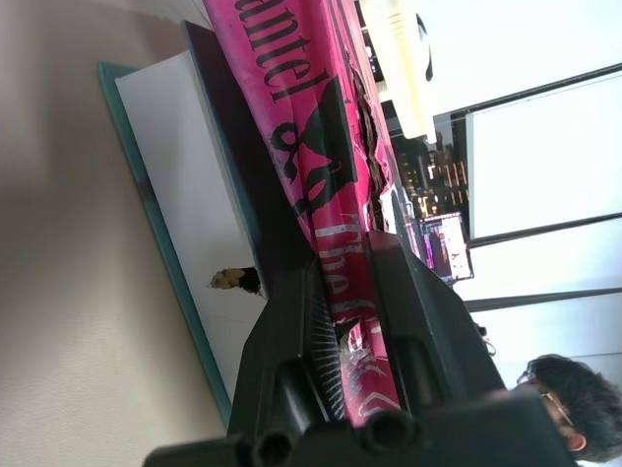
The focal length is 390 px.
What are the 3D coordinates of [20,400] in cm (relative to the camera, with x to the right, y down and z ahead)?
(-6.6, 3.8, 8.6)

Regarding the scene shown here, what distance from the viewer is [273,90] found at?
9.4cm

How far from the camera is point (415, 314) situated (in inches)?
2.61

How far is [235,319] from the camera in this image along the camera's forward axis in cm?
14.6

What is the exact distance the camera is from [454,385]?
0.195 feet

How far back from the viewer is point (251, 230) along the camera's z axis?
110 millimetres

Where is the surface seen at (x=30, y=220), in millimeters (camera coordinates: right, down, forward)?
(-73, -3, 99)

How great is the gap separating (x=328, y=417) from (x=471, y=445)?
3.2 centimetres

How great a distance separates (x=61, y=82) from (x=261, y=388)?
0.11m

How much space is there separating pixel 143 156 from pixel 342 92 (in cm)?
8.4

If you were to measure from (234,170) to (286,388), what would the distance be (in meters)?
0.07

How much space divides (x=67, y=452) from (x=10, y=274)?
45 millimetres

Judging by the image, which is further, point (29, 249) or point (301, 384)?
point (29, 249)

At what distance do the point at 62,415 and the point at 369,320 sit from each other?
0.260 feet

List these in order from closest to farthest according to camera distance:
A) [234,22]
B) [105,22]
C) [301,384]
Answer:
1. [301,384]
2. [234,22]
3. [105,22]

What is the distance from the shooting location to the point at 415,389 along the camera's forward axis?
62mm

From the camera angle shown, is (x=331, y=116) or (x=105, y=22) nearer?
(x=331, y=116)

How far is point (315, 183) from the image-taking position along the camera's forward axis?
93mm

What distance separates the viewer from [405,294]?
7.0 cm

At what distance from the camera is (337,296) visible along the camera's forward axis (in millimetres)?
95

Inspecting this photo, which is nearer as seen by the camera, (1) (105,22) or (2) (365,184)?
(2) (365,184)

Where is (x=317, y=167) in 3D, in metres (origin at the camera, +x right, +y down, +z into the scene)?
(0.002, -0.016, 0.093)

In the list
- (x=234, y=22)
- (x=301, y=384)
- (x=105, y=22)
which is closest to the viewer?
(x=301, y=384)
